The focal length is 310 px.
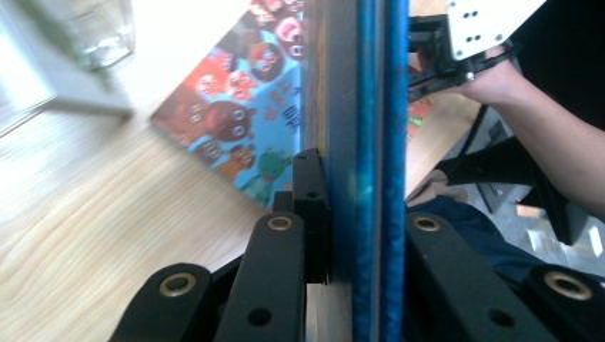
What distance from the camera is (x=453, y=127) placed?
0.484m

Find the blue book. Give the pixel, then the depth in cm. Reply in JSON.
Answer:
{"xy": [371, 107], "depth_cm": 5.8}

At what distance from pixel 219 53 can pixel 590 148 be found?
423 millimetres

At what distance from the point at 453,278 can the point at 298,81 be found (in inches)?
12.25

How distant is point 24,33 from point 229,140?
17.0 cm

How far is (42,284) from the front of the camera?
26.5 cm

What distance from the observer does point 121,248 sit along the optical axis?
290mm

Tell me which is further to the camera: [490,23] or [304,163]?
[490,23]

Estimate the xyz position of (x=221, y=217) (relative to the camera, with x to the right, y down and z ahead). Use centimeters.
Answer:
(-8.6, 4.9, 33.0)

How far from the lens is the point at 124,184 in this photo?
0.291 meters

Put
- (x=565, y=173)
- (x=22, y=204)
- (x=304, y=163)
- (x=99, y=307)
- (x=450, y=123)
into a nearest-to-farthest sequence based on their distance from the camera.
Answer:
(x=304, y=163)
(x=22, y=204)
(x=99, y=307)
(x=565, y=173)
(x=450, y=123)

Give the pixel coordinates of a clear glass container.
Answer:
[92, 27]

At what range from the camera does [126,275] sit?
0.292 metres

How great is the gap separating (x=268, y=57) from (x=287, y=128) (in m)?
0.078

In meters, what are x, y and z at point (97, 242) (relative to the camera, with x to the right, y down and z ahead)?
(-0.188, 0.066, 0.282)

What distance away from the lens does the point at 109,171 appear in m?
0.285

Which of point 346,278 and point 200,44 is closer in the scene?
point 346,278

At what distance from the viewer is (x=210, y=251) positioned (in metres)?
0.326

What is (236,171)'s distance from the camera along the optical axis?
315 millimetres
